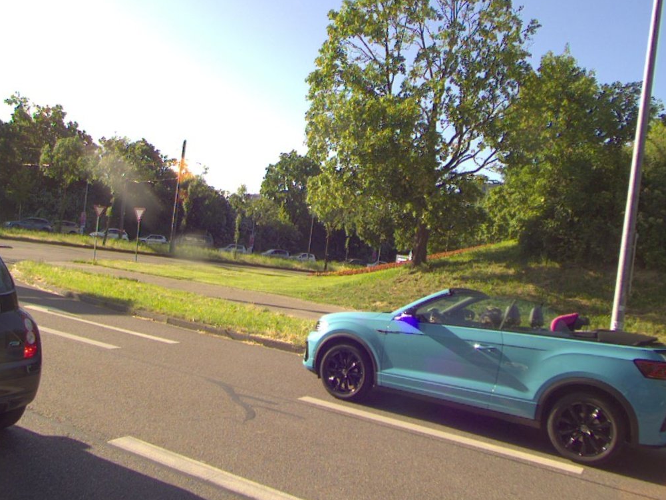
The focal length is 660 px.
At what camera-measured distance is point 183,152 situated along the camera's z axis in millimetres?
48912

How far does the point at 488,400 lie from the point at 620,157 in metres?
16.4

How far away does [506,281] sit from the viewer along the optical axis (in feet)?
70.0

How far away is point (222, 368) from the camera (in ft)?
28.7

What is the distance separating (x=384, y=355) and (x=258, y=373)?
76.5 inches

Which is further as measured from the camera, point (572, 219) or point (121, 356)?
point (572, 219)

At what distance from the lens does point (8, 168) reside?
69973 mm

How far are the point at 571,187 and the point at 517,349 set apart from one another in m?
16.8

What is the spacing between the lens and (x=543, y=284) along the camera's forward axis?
67.5 ft

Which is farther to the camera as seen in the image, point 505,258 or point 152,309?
point 505,258

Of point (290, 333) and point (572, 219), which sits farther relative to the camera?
point (572, 219)

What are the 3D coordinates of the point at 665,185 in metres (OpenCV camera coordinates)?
(10.06, -1.88, 21.28)

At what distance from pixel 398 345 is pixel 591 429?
82.2 inches

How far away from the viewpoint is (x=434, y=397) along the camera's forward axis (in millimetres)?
7253

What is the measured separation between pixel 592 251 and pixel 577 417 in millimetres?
16099

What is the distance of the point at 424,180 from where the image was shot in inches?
793

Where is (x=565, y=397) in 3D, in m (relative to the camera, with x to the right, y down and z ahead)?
(2.22, 1.37, 6.59)

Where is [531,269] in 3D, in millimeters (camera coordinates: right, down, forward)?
(6383, 633, 22081)

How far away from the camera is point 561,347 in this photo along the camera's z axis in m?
6.73

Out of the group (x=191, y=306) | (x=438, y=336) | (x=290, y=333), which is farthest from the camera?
(x=191, y=306)

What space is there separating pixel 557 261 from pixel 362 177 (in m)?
7.12

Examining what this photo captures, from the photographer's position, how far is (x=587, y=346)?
6.66 m

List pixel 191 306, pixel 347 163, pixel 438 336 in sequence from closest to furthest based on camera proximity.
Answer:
pixel 438 336
pixel 191 306
pixel 347 163
